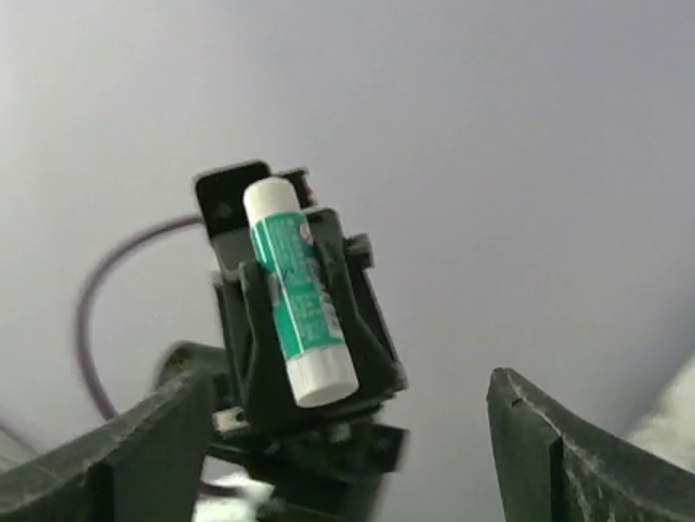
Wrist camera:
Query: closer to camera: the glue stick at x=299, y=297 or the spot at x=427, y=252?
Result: the glue stick at x=299, y=297
